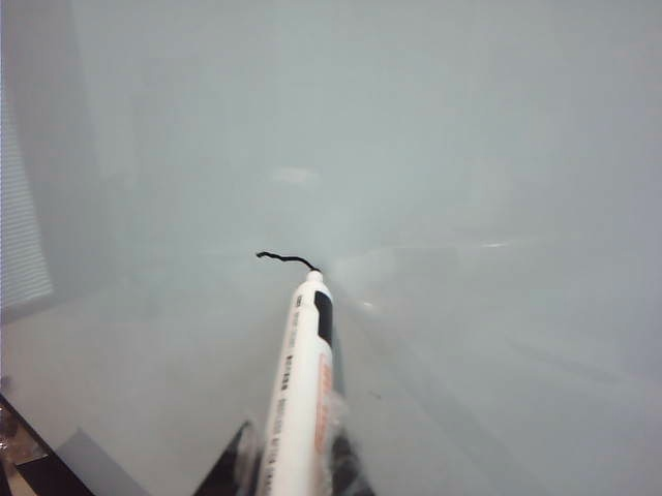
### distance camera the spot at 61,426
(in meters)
It's roughly 0.439 meters from the lens.

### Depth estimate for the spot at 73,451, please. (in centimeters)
43.3 centimeters or so.

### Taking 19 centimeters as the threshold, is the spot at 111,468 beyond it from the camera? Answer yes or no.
Yes.

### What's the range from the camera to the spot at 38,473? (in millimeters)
It's 501 millimeters away.

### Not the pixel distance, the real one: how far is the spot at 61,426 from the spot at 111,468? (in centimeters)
Close to 8.7 centimeters.

